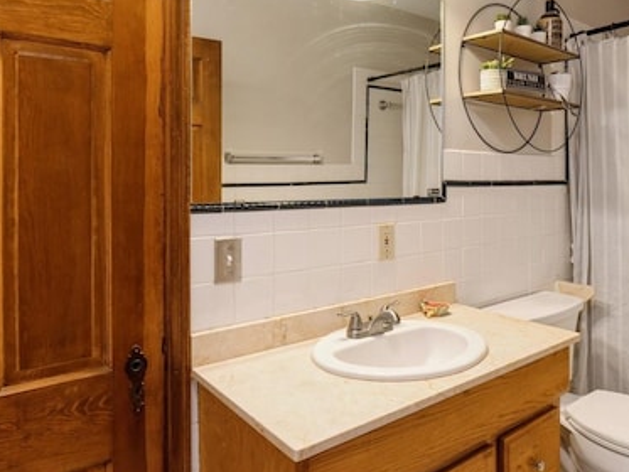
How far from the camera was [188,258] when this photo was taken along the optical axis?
120 cm

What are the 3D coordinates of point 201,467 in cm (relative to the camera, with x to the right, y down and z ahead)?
(-25, 53, 126)

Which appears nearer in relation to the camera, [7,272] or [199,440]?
[7,272]

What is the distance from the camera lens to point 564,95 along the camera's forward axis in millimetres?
1897

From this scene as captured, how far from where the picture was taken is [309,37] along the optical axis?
54.2 inches

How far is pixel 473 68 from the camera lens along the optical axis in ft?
5.67

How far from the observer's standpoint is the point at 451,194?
1694mm

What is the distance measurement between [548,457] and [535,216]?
0.99 m

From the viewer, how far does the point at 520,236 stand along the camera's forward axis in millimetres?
1950

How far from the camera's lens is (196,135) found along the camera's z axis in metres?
1.20

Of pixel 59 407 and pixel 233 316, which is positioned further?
pixel 233 316

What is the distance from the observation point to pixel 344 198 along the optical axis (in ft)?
4.76

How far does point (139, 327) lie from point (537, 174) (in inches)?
64.0

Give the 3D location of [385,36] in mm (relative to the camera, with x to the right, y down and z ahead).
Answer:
(224, -630, 1516)

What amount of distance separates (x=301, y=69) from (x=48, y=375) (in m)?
0.92

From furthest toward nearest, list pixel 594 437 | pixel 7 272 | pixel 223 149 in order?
pixel 594 437, pixel 223 149, pixel 7 272

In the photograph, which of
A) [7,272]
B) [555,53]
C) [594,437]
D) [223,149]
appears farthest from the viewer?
[555,53]

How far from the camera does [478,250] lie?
5.88ft

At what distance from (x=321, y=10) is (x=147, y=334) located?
3.13 feet

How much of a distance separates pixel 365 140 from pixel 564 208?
118 cm

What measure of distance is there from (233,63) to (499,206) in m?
1.14

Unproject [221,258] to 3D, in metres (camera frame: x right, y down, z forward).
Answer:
(-0.22, 0.05, 1.27)

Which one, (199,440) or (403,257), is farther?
(403,257)
